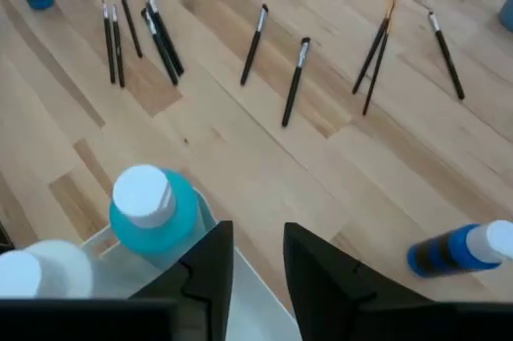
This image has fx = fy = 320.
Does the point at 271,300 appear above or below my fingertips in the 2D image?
Below
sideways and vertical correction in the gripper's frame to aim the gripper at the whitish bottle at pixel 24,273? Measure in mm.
Left 99 mm, down 31 mm
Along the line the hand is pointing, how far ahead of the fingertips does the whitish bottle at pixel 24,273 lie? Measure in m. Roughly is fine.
0.02 m
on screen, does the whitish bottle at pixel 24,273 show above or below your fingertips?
Below
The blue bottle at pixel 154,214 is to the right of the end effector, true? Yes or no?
No
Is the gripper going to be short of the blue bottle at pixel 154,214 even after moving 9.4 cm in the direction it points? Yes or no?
No
